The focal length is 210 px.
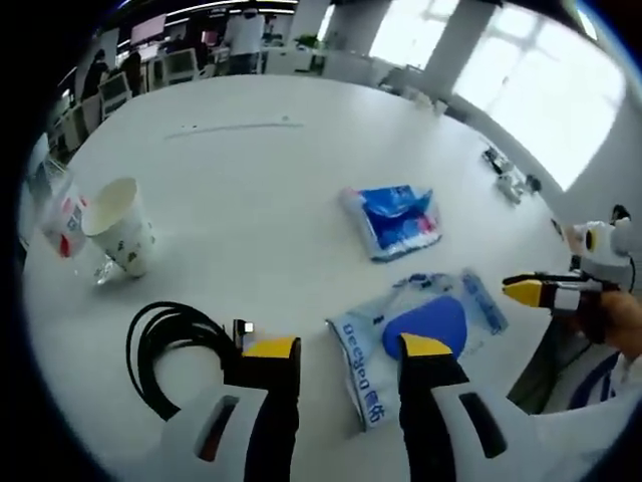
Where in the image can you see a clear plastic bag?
[68, 223]

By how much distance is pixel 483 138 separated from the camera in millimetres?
1140

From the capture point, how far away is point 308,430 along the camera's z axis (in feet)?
0.402

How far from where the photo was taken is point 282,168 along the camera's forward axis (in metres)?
0.286

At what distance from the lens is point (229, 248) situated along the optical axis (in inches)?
7.67

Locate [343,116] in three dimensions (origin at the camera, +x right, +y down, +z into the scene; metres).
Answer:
(0.005, -0.333, 0.470)

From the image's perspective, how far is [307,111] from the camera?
43.9cm

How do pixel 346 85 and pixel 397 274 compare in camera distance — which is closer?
pixel 397 274

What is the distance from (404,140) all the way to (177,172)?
51.1cm

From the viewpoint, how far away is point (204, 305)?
15.6 centimetres

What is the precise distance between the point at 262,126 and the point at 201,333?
1.249 feet

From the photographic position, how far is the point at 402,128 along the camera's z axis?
1.799 ft

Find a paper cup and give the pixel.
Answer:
(118,226)

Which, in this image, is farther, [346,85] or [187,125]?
[346,85]

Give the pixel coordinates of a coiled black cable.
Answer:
(171, 346)

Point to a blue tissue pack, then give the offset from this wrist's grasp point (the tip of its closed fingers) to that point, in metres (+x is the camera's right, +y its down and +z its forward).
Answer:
(393, 219), offset (0.068, -0.086, 0.134)

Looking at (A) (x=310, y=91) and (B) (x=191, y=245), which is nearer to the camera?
(B) (x=191, y=245)

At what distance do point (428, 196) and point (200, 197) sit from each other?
1.004 ft

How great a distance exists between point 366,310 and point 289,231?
0.383ft

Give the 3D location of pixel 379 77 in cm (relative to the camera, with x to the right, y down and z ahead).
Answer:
(47.7, -212.3, 200.7)

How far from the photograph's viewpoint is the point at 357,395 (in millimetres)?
139

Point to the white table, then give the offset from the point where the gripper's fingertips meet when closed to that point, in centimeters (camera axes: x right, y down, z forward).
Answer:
[241,191], offset (-12.4, -12.2, 11.7)
